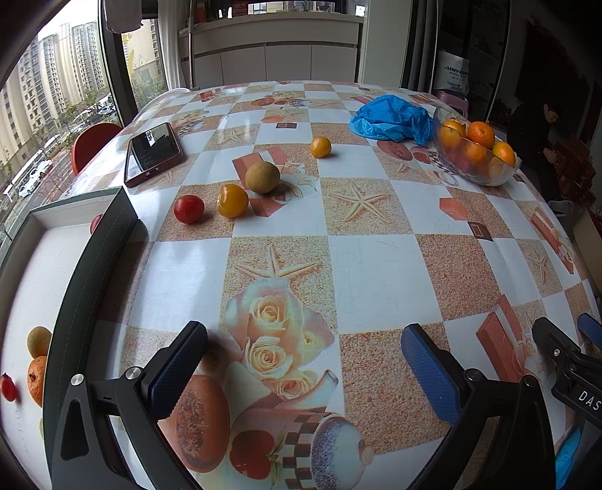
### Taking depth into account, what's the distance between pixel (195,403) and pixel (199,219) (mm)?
Around 125 mm.

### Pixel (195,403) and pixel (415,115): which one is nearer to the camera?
Pixel (195,403).

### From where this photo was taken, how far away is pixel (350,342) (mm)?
Around 110 mm.

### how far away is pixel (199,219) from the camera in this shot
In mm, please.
Around 159 mm.

